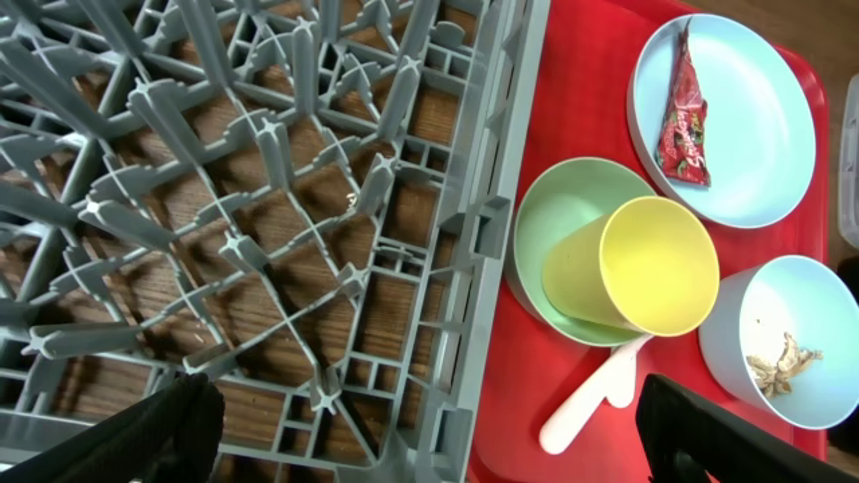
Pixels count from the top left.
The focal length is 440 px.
### Based on the image, should the gripper go right or left to line up with the cup?
Right.

### If the goal is to move the gripper toward the green bowl located at (583, 188), is the correct sideways direction left or right?
Right.

### If the robot picked up the green bowl located at (583, 188) and carried it over to the cup, would it move up or down in the image?
Down.

### If the gripper moves 0.1 metres forward, will its fingertips overshoot the green bowl located at (583, 188)?
No.

